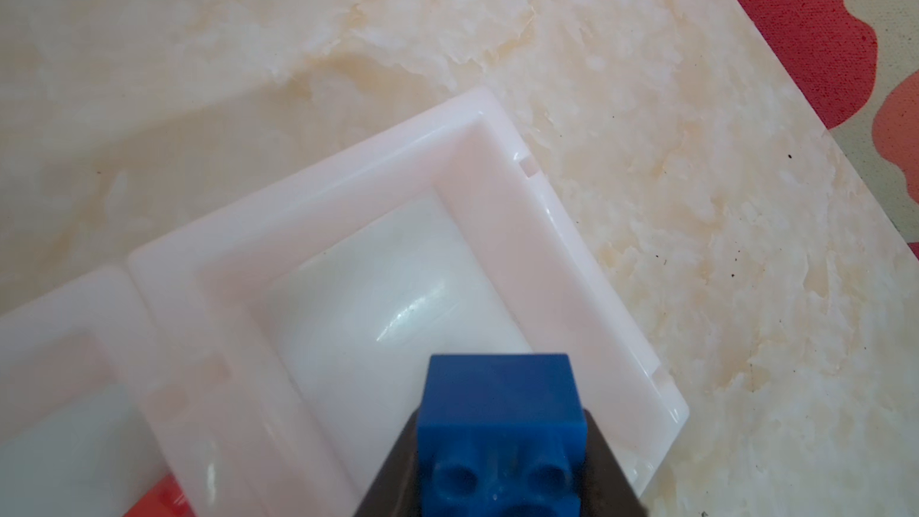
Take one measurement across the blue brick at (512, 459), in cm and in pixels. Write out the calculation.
Real size ≈ 3.2 cm
Endpoints: (418, 459), (583, 459)
Size in pixels = 583 - 418 = 165 px
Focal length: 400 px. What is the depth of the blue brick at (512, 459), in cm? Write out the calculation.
Distance = focal length · real size / size in pixels = 400 · 3.2 / 165 = 7.8 cm
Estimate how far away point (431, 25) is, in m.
0.25
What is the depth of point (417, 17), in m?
0.24
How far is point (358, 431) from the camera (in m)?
0.17
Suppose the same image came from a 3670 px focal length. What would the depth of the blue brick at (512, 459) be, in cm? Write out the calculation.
Distance = focal length · real size / size in pixels = 3670 · 3.2 / 165 = 71.2 cm
